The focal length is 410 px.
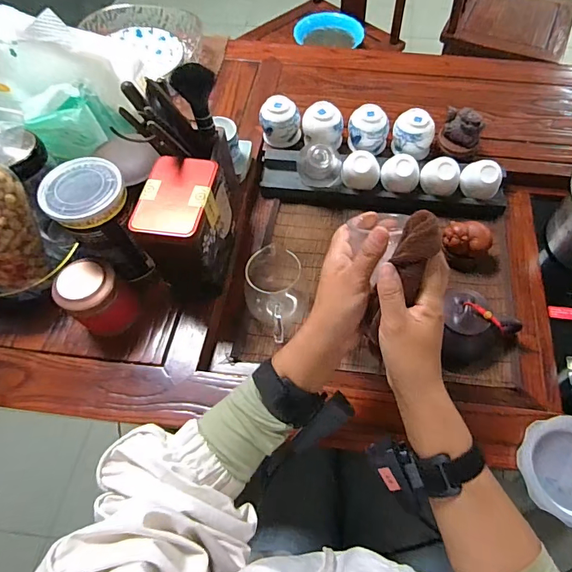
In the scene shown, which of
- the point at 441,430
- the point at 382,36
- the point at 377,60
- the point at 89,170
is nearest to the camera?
the point at 441,430

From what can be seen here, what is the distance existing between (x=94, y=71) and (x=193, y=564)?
586 millimetres

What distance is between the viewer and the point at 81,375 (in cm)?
54.6

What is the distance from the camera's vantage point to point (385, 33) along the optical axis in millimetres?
1398

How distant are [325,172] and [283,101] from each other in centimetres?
14.0

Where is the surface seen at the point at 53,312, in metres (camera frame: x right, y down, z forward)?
(-0.306, 0.035, 0.586)

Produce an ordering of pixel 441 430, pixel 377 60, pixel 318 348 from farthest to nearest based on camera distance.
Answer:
pixel 377 60 → pixel 318 348 → pixel 441 430

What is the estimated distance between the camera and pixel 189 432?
1.290 feet

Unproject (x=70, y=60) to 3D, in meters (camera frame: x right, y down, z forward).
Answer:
(-0.274, -0.292, 0.569)

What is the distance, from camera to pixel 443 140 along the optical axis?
675mm

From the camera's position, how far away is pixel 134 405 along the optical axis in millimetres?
514

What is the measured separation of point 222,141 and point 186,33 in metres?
0.437

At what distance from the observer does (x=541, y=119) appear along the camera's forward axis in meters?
0.710

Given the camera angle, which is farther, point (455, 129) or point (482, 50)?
point (482, 50)

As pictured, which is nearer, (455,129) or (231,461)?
(231,461)

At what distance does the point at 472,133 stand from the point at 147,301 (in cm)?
55.3

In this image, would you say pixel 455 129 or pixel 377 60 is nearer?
pixel 455 129

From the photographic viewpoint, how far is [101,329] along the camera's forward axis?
22.36 inches

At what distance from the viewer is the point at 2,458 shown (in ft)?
4.100

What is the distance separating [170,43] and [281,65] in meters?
0.219

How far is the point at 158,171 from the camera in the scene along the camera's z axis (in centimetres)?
51.3

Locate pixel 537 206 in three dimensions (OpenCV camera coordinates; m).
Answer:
(0.434, -0.136, 0.659)

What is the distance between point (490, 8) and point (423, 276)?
1.685 m
